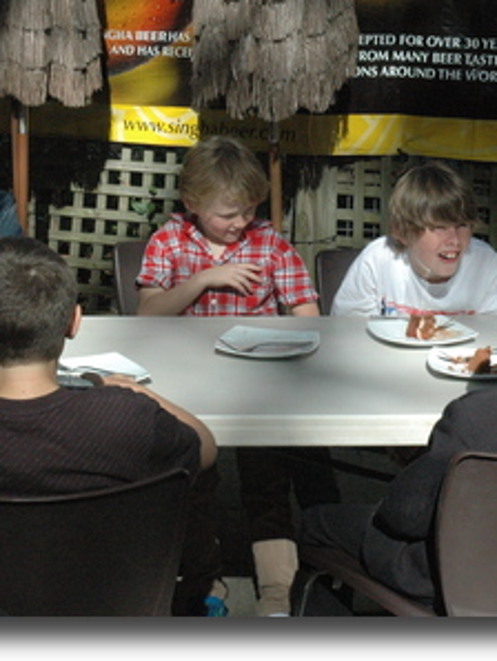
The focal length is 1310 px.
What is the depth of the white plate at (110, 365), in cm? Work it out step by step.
Edges: (59, 362), (150, 373)
Real size: about 21.2 cm
Size in the image = sqrt((150 - 59)^2 + (373 - 362)^2) = 92 px
Distance from the camera = focal length * real size / size in the image = 1310 * 21.2 / 92 = 301.9 cm
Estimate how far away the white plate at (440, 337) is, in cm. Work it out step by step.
Edges: (369, 334), (474, 330)
Real size: about 26.8 cm
Size in the image = sqrt((474 - 369)^2 + (334 - 330)^2) = 105 px
Distance from the camera = focal length * real size / size in the image = 1310 * 26.8 / 105 = 334.4 cm
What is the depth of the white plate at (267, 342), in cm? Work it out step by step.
Edges: (216, 339), (318, 347)
Real size: about 25.1 cm
Size in the image = sqrt((318 - 216)^2 + (347 - 339)^2) = 102 px
Distance from the camera = focal length * real size / size in the image = 1310 * 25.1 / 102 = 322.4 cm
